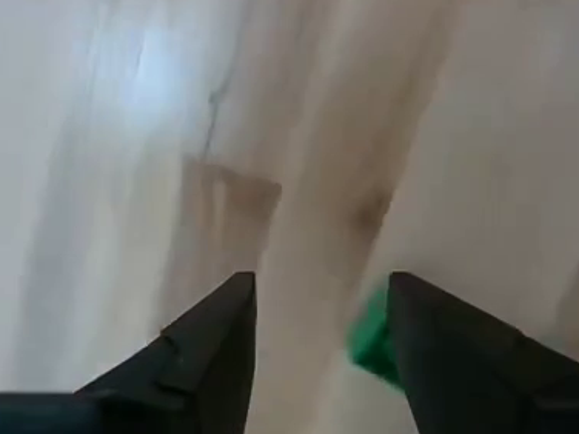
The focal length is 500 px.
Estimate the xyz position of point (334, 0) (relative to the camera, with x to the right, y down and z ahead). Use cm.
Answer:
(1.7, -8.0, 18.3)

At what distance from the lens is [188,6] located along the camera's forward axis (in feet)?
0.583

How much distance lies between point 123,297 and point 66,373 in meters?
0.043

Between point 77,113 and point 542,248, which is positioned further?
point 542,248

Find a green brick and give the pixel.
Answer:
(370, 345)

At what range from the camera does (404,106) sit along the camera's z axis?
0.195 meters

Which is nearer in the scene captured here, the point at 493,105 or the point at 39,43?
the point at 39,43

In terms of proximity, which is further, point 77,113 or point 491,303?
point 491,303

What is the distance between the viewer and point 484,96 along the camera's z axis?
19.7 cm

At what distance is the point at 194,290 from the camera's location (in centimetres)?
20.5

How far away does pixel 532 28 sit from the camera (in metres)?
0.193

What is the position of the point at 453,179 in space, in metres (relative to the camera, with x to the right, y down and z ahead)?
(0.066, -0.015, 0.205)

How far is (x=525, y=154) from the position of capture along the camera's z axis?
0.205m

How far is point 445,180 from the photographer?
0.671 ft

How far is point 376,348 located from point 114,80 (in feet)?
0.484

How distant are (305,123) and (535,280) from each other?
0.122m

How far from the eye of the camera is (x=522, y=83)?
19.8cm

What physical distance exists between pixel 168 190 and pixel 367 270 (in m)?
0.088
